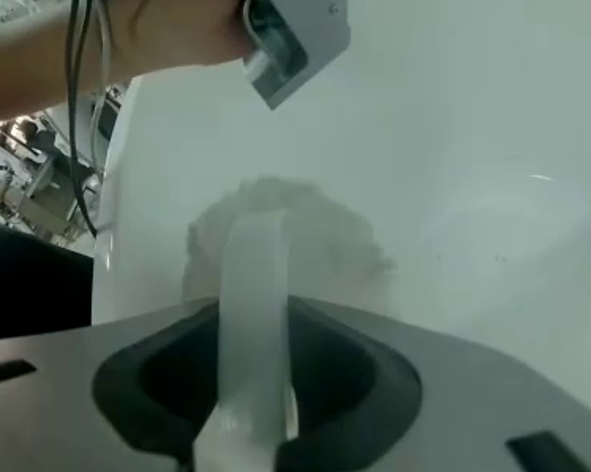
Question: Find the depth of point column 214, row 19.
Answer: ~7.8 cm.

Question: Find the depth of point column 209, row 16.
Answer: ~7.6 cm.

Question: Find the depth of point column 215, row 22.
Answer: ~7.9 cm.

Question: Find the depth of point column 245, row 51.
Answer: ~9.9 cm.

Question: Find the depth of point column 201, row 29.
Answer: ~8.0 cm.

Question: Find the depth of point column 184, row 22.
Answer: ~7.5 cm.

